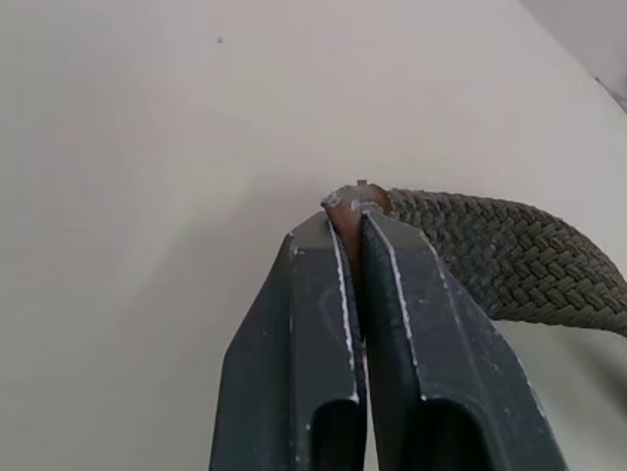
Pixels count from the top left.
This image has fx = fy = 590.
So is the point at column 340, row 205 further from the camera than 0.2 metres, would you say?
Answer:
No
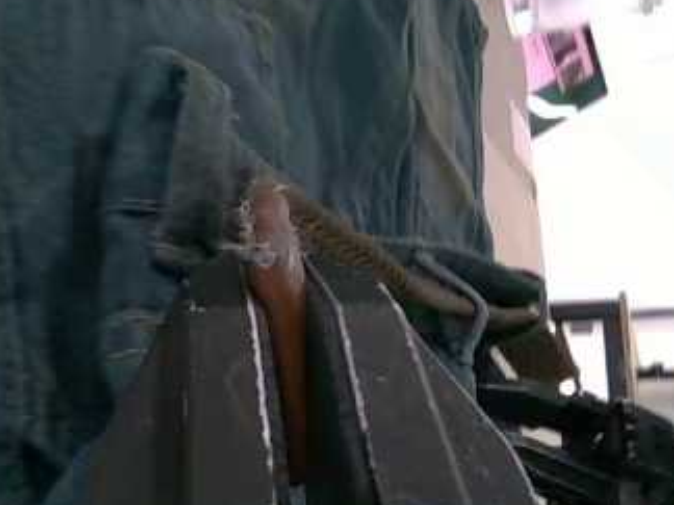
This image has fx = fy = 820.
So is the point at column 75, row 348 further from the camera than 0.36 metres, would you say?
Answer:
No
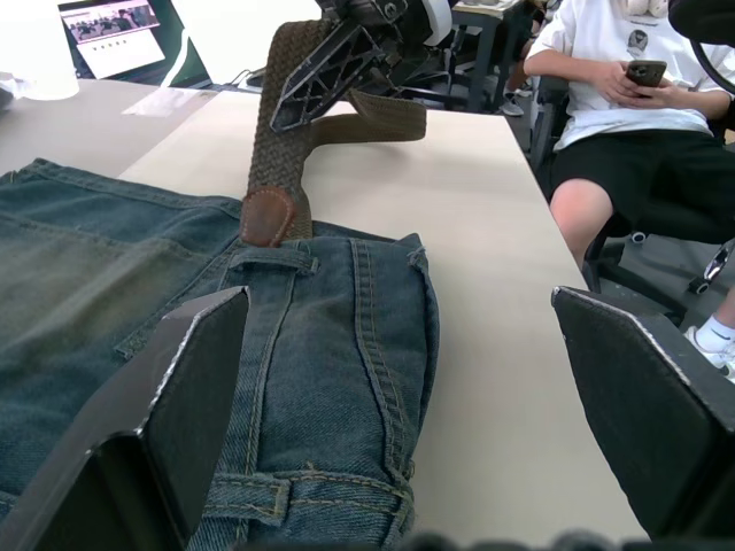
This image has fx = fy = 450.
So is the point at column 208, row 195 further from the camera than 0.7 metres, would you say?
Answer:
No
